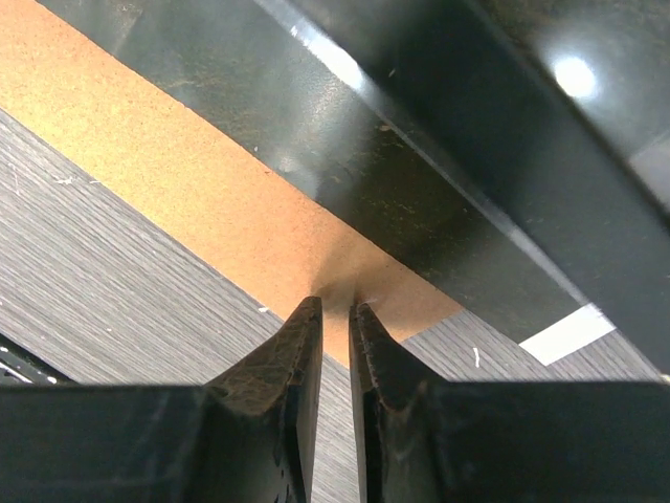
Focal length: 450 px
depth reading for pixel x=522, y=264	4.8 inches
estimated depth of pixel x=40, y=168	5.8 inches
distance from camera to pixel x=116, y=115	4.9 inches
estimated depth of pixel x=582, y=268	4.7 inches
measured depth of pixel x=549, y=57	3.6 inches
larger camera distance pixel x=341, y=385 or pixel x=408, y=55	pixel x=341, y=385
